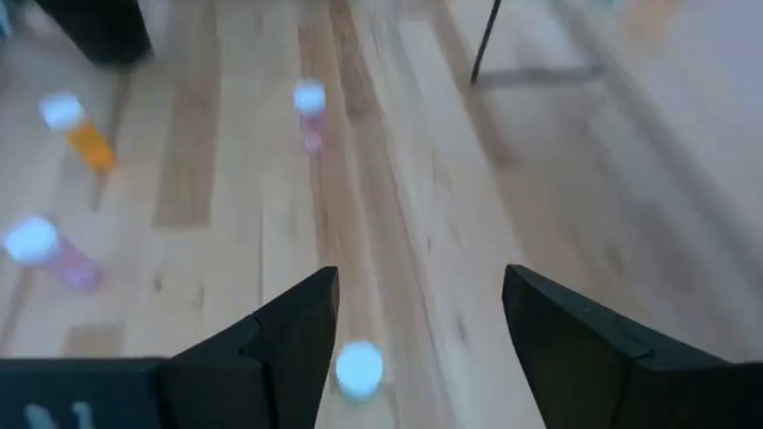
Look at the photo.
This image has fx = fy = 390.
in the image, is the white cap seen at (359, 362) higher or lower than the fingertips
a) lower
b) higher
a
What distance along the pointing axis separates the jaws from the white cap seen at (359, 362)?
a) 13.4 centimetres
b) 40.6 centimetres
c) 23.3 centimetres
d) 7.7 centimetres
d
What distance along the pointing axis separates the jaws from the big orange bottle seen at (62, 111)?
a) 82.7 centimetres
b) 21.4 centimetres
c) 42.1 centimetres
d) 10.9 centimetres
b
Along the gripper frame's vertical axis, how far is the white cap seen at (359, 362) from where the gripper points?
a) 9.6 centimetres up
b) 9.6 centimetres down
b
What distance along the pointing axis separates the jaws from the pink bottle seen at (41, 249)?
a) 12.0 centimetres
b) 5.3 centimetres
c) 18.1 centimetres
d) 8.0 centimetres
a
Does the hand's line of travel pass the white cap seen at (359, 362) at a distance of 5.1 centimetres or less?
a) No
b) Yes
a
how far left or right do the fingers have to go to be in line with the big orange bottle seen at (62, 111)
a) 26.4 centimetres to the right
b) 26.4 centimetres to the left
b
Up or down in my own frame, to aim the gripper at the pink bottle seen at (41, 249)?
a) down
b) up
a
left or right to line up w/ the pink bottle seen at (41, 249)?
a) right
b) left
b
